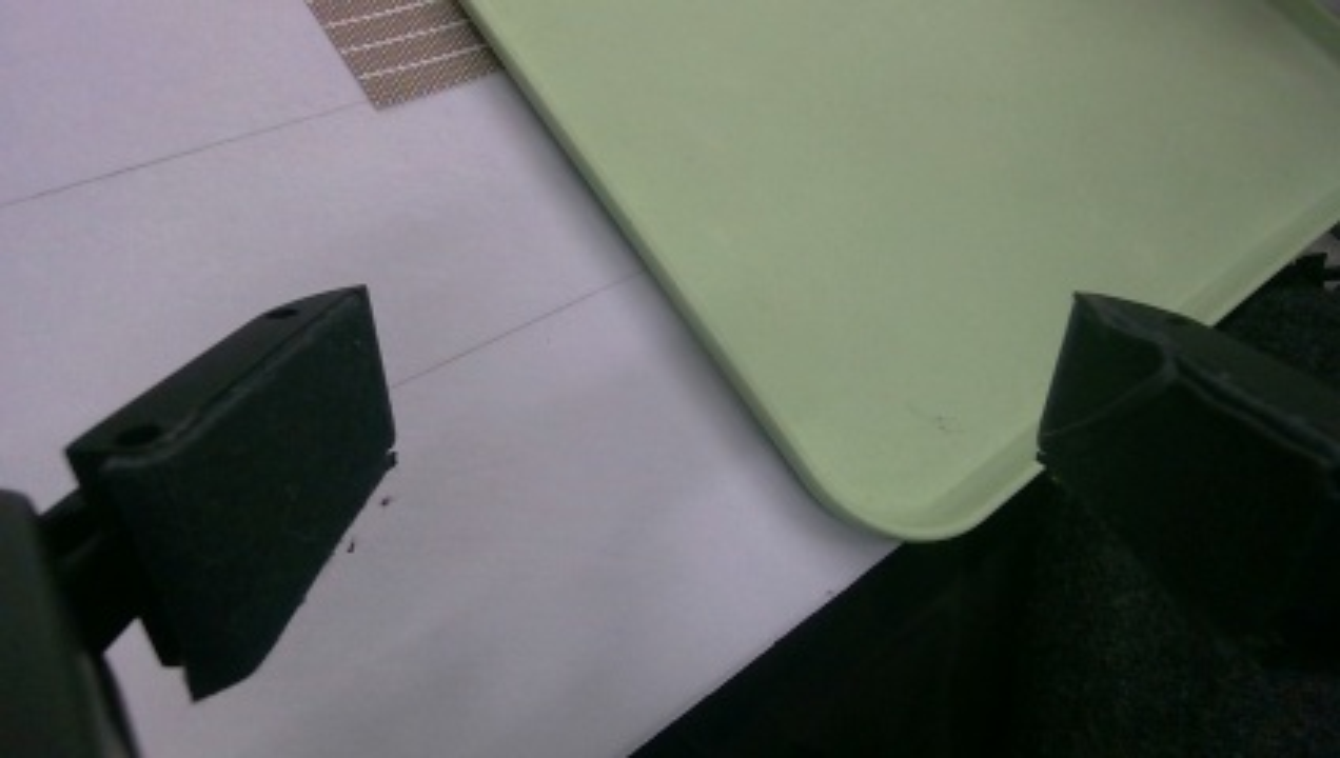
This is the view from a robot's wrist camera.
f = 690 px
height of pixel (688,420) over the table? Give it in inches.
Its height is 0.0in.
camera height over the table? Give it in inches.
It's 6.7in up.
